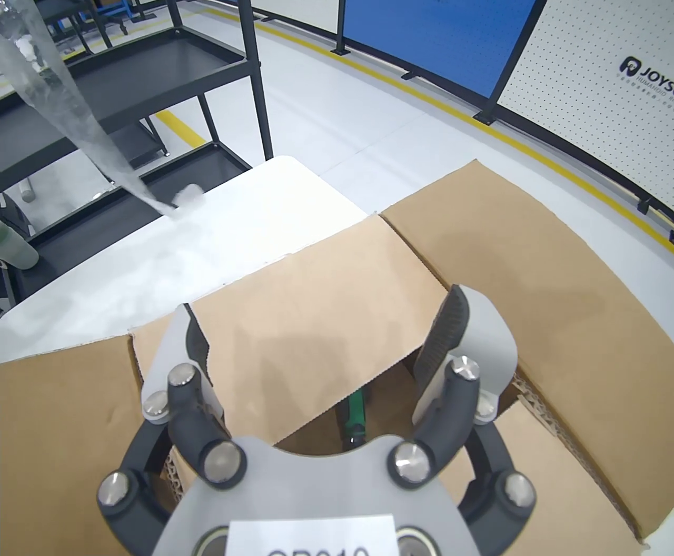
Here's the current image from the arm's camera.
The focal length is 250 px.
[INFO] depth order point <41, 327> vs point <226, 380> - farther: Point <41, 327>.
[INFO] sensor-to-point <194, 443> distance: 6.5 centimetres.
[INFO] point <226, 345> vs point <261, 236> farther: Point <261, 236>.
[INFO] sensor-to-point <226, 113> distance: 170.4 centimetres.
[INFO] true distance point <261, 236> to point <41, 327>: 34.7 centimetres.
